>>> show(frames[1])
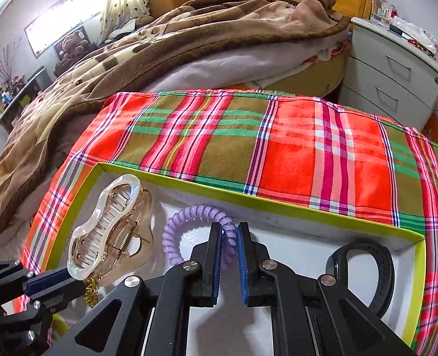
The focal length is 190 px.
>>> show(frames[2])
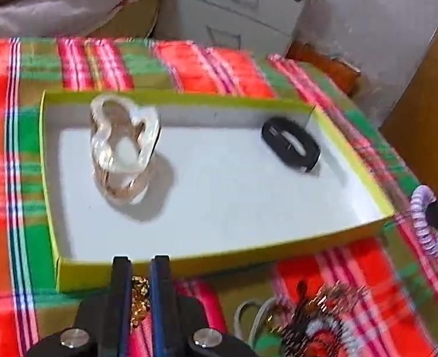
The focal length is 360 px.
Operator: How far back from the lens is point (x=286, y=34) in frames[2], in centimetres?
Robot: Approx. 94.5cm
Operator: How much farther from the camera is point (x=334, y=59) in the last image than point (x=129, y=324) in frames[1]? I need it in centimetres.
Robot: 120.8cm
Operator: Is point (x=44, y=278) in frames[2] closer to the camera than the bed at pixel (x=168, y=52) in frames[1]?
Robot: Yes
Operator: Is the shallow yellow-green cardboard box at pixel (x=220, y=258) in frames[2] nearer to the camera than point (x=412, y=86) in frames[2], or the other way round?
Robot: The shallow yellow-green cardboard box at pixel (x=220, y=258) in frames[2]
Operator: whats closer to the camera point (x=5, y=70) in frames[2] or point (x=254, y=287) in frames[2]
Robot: Point (x=254, y=287) in frames[2]
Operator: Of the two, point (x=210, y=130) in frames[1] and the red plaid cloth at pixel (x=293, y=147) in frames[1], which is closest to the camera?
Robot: The red plaid cloth at pixel (x=293, y=147) in frames[1]
